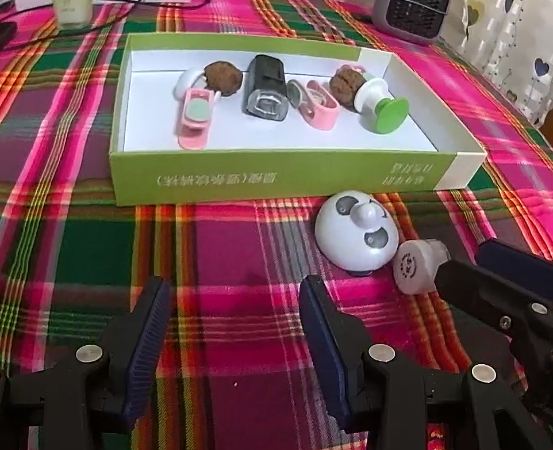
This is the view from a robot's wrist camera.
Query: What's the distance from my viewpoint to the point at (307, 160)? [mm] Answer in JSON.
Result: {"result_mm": 175}
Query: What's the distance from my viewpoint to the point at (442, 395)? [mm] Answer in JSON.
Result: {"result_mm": 71}
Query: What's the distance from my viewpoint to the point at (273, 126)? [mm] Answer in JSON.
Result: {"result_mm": 238}
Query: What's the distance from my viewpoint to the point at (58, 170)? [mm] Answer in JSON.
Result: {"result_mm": 175}
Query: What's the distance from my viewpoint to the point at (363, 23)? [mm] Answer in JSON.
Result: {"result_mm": 471}
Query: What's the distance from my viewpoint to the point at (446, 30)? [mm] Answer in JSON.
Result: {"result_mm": 613}
